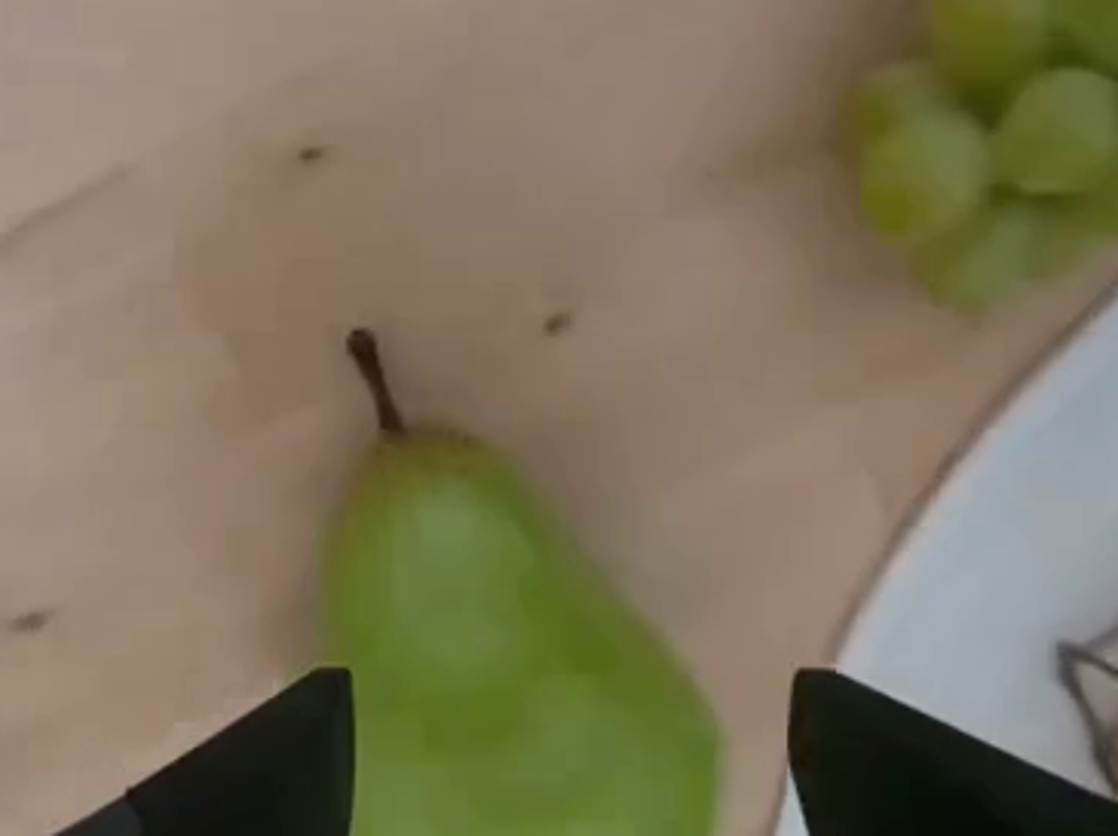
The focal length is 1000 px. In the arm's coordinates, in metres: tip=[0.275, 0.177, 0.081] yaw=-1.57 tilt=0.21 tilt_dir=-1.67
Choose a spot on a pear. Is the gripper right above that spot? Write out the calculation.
Pear: pixel (540, 736)
Where the gripper would land: (480, 567)
Offset right in the image ≈ 0.007 m
Offset up in the image ≈ -0.023 m
Image right, in the arm's axes = (cos(yaw), sin(yaw)) = (cos(-1.57), sin(-1.57)) = (0.001, -1.000)
Image up, in the arm's axes = (-sin(yaw), cos(yaw)) = (1.000, 0.001)
Move = offset right · image right + offset up · image up = 0.007 · (0.001, -1.000) + (-0.023) · (1.000, 0.001) = (-0.023, -0.007) m
Target = tip + move = (0.275, 0.177) + (-0.023, -0.007) = (0.252, 0.170) m
Length of the move = √((-0.023)² + (-0.007)²) = 0.024 m
Lined up (within 0.02 m)? 0.024 ≥ 0.02, so no
